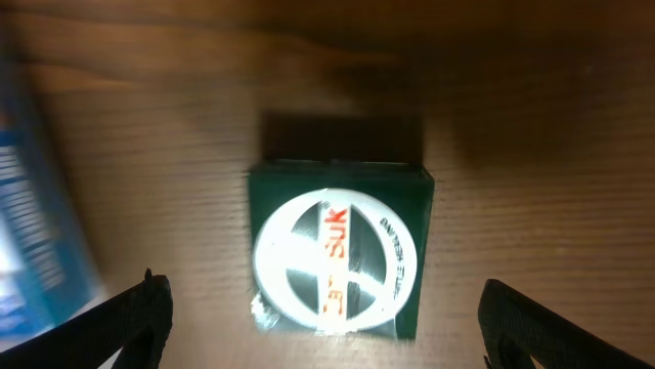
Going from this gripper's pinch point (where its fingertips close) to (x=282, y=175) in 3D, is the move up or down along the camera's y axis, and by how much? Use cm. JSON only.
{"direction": "up", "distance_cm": 3.7}

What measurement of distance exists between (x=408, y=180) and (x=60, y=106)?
14.1cm

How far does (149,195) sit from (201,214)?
0.078 feet

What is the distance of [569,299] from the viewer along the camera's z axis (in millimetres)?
139

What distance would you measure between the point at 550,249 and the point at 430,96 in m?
0.08

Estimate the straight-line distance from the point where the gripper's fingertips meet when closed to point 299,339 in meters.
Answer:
0.08

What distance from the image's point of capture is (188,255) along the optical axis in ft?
0.49

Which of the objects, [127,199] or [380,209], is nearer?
[380,209]

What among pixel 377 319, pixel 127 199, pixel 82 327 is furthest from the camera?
pixel 127 199

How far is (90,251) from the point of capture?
0.505 ft

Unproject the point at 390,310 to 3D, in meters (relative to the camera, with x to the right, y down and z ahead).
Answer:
(0.023, 0.045, 0.117)

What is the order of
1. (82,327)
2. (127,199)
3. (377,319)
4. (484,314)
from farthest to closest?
(127,199) > (377,319) > (484,314) > (82,327)

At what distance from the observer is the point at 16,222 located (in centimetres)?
12.5

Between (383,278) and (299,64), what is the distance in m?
0.08

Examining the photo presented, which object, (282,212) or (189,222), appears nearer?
(282,212)

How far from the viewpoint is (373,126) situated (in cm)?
12.5

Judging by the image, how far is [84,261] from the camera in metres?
0.15

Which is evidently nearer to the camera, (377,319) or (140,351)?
(140,351)

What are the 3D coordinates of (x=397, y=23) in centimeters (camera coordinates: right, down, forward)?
(2.5, -5.5, 11.4)

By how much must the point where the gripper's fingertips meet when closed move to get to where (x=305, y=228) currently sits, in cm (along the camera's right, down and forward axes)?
(-0.6, -2.0, 1.7)

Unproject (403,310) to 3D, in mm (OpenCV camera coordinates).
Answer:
(28, 45, 117)

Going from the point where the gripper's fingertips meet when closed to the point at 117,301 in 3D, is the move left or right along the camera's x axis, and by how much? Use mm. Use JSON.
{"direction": "left", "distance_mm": 48}

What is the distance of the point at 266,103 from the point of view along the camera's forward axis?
0.13m

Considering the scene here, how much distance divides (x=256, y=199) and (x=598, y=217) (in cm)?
13.0

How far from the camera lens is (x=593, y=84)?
11.4 cm

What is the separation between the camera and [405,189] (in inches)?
4.17

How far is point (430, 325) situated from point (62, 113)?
0.18m
